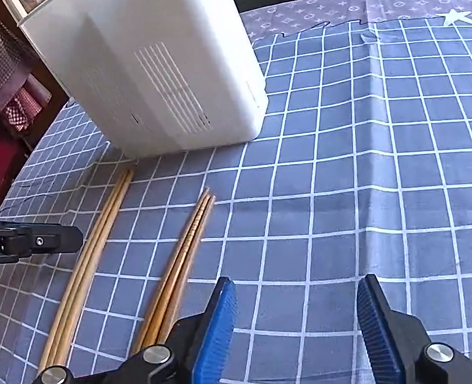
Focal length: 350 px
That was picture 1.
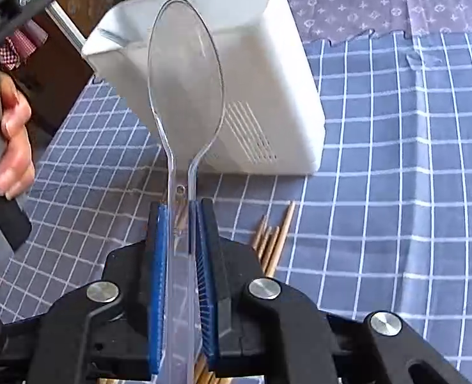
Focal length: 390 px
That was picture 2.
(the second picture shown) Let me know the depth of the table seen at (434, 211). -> approx. 10.5 inches
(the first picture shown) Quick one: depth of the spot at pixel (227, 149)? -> approx. 10.3 inches
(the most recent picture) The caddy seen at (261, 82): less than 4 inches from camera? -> nope
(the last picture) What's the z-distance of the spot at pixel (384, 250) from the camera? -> approx. 10.6 inches
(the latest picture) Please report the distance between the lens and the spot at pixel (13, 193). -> approx. 7.9 inches
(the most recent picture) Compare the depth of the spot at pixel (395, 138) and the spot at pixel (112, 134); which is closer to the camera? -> the spot at pixel (395, 138)
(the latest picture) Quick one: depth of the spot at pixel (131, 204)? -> approx. 15.0 inches
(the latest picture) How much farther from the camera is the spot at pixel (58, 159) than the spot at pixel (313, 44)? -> approx. 2.7 inches
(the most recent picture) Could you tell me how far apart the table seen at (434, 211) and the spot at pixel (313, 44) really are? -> approx. 9.0 inches
